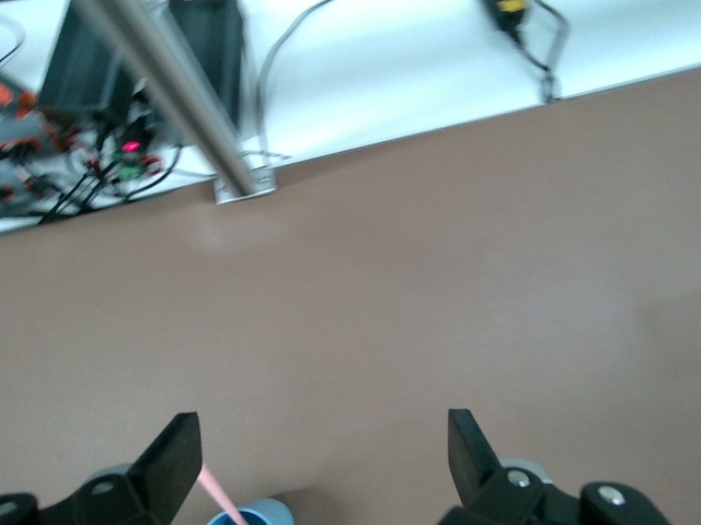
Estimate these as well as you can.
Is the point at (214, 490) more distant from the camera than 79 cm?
No
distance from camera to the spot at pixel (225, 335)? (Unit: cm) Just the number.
54.1
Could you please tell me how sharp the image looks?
Slightly soft and blurry
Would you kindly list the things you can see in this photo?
I can see two black gripper fingers, a blue cup, a thin pink stick, a metal pole, cables and some electronic equipment.
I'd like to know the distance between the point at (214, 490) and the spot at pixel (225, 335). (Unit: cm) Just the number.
20.8
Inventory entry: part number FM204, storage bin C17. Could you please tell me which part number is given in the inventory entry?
The part number given is FM204.
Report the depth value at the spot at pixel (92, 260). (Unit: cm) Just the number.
59.1
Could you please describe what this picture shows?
A robot's black gripper fingers reach over a plain brownish surface near a blue cup with a pink stick by it, while a metal pole, wiring and electronics sit on a white area at the top.
